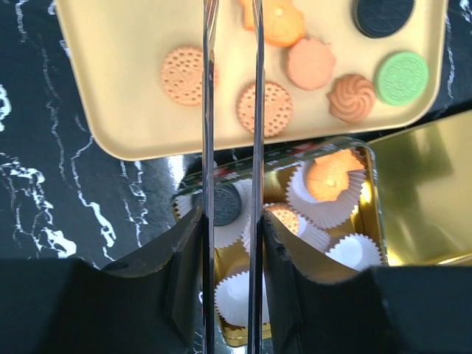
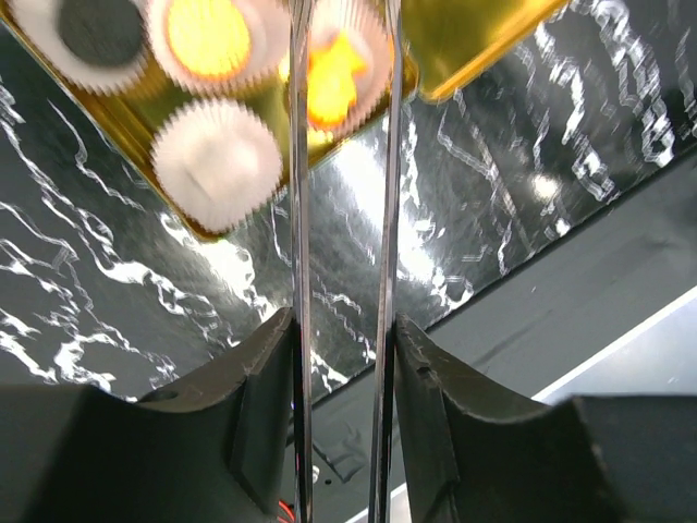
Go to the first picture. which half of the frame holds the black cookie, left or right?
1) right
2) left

1

